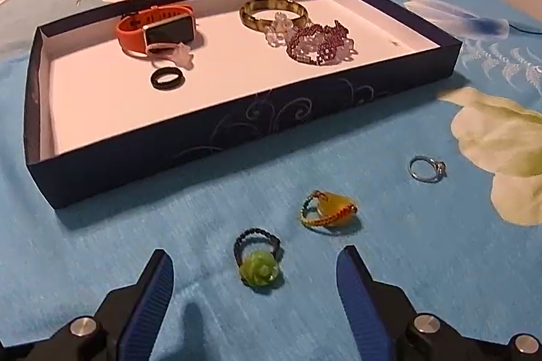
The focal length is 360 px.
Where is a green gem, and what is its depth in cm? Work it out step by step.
Position in the image: (261, 267)
Opposite edges: (240, 275), (277, 262)
Size in pixels = sqrt((277 - 240)**2 + (275 - 262)**2) = 39 px
Physical size ~ 1.5 cm
Distance = focal length * physical size / size in pixels = 360 * 1.5 / 39 = 13.8 cm
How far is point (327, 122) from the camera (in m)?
0.21
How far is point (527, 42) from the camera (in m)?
0.33
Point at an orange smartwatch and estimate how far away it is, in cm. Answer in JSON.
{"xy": [160, 28], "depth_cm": 25.1}
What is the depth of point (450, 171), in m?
0.18
